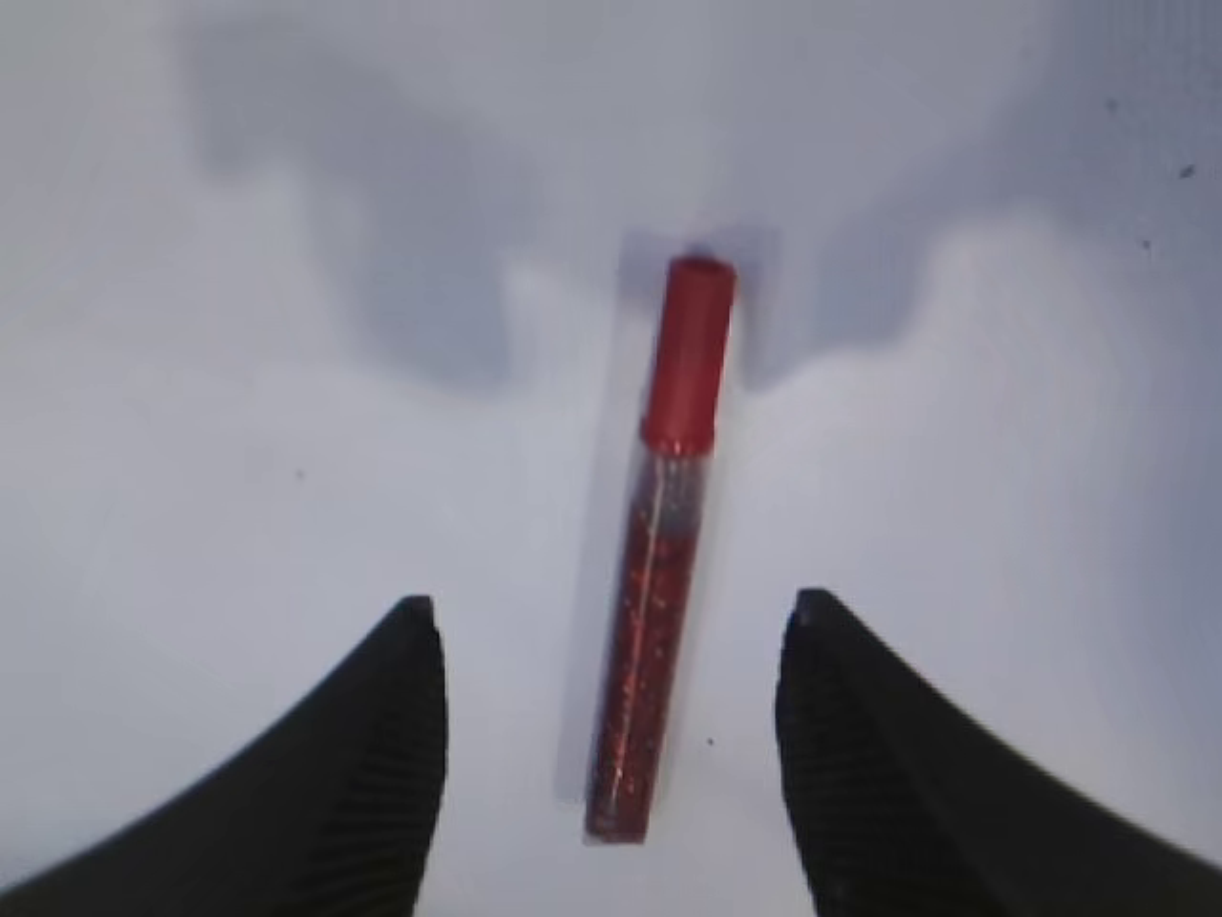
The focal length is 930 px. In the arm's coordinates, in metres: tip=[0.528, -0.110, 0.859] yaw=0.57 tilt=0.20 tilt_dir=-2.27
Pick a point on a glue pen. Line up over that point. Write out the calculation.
Glue pen: pixel (659, 553)
Spot straight below the gripper: (655, 437)
Offset right in the picture: about 0.002 m
Offset up in the picture: about -0.024 m
Picture right, in the arm's axes = (cos(yaw), sin(yaw)) = (cos(0.57), sin(0.57)) = (0.842, 0.540)
Picture up, in the arm's axes = (-sin(yaw), cos(yaw)) = (-0.540, 0.842)
Move = offset right * picture right + offset up * picture up = 0.002 * (0.842, 0.540) + (-0.024) * (-0.540, 0.842) = (0.015, -0.019) m
New position = tip + move = (0.528, -0.110) + (0.015, -0.019) = (0.543, -0.129) m
Distance to move = sqrt(0.015^2 + (-0.019)^2) = 0.024 m
Lined up already (within 0.02 m)? 0.024 >= 0.02, so no
